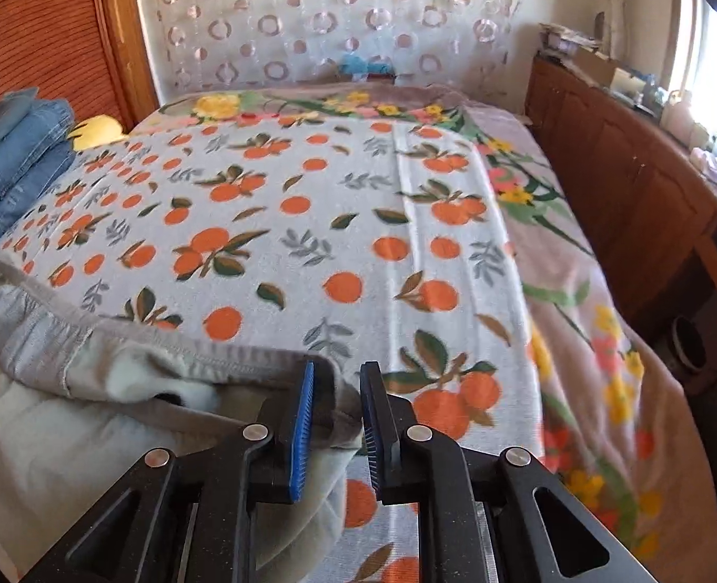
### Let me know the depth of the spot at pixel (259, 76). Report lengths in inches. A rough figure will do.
roughly 64 in

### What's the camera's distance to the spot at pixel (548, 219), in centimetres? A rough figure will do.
roughly 61 cm

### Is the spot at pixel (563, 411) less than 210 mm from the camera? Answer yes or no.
no

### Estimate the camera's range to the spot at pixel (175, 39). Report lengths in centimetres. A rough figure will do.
roughly 134 cm

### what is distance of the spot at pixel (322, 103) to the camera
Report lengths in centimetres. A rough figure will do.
roughly 105 cm

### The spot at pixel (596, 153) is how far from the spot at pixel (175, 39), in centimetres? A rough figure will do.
roughly 245 cm

